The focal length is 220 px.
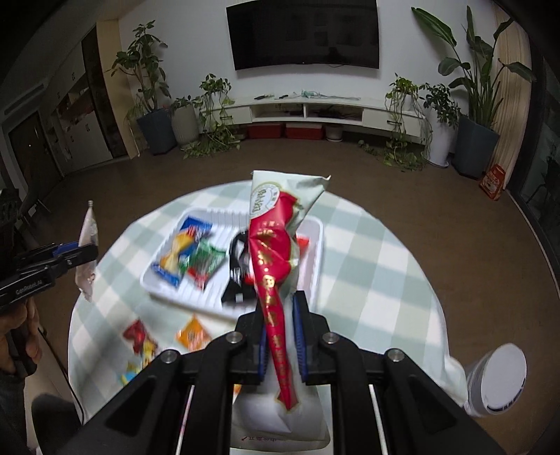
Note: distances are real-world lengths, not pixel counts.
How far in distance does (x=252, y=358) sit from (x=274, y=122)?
2099 millimetres

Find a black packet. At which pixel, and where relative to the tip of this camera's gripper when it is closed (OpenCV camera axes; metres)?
(238, 265), offset (-0.060, -0.005, 0.164)

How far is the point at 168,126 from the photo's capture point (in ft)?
6.140

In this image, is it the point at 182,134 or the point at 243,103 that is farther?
the point at 182,134

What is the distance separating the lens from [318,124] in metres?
1.712

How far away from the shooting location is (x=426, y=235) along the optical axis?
3.225 ft

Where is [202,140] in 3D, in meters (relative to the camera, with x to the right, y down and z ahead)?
(-0.852, -1.119, 2.033)

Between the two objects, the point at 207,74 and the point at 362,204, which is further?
the point at 207,74

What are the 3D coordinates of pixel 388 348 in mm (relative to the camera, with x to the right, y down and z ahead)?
(140, 136, 229)

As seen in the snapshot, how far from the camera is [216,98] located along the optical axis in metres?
1.614

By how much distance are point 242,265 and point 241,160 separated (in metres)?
1.565

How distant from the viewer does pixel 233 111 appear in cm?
163.9

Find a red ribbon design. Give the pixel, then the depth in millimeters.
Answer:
[276,252], 103 millimeters

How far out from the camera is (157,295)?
0.309 metres

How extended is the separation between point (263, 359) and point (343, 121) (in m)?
1.919

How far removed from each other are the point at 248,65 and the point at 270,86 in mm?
320

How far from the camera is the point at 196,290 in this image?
1.028 feet

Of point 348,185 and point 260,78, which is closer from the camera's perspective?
point 348,185

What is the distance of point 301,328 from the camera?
0.085 meters
